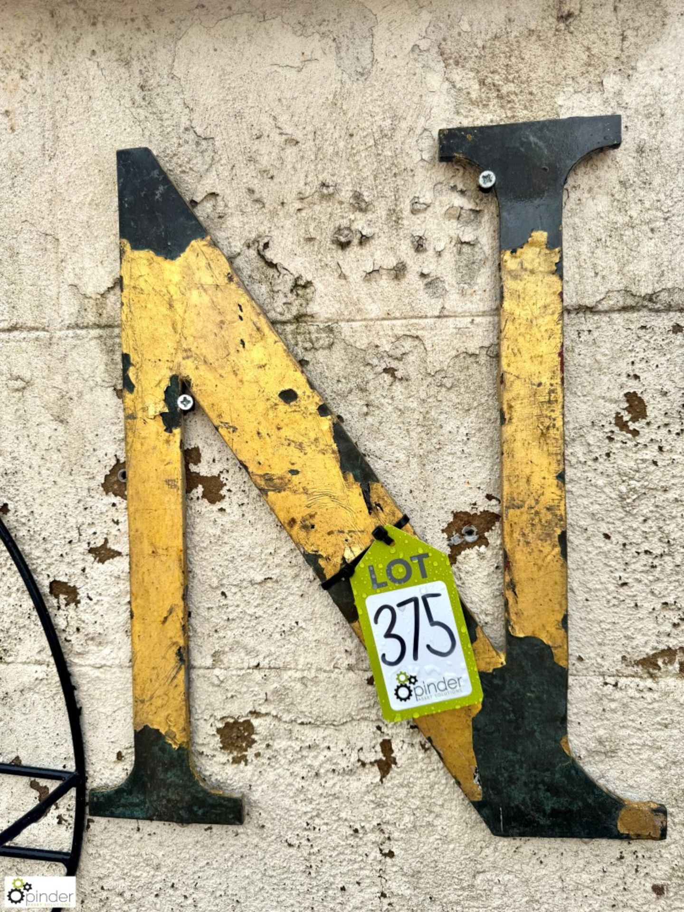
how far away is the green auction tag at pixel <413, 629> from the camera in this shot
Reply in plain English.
The camera is 516 millimetres from the green auction tag at pixel <413, 629>.

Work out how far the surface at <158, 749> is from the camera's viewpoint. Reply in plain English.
Roughly 550 millimetres.

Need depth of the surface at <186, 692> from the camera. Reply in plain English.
About 554 millimetres.

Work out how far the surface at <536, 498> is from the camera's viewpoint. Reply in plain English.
Estimated at 519 millimetres.

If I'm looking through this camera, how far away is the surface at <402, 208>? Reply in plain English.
Depth: 550 millimetres.

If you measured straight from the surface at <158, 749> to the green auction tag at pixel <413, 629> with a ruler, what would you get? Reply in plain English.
It comes to 207 millimetres.

